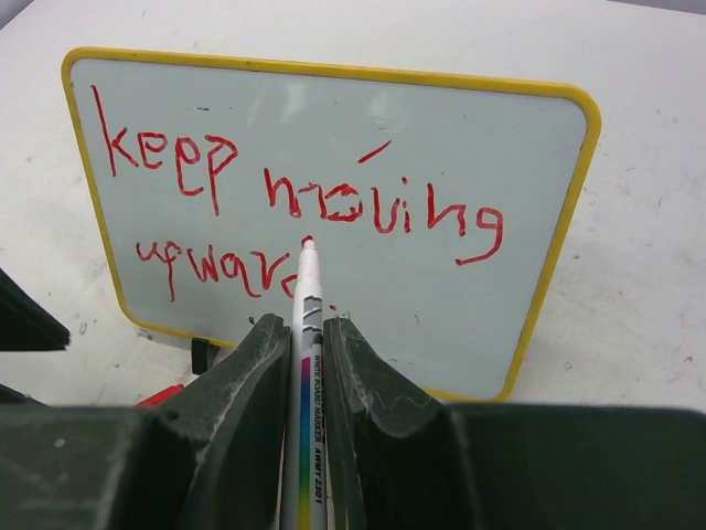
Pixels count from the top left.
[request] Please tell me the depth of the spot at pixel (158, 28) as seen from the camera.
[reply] 60.7 centimetres
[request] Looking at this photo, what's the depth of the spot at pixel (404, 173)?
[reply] 25.7 centimetres
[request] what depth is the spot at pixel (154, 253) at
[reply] 33.0 centimetres
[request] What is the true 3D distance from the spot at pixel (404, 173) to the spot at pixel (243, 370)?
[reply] 18.6 centimetres
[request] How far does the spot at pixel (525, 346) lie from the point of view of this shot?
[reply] 29.3 centimetres
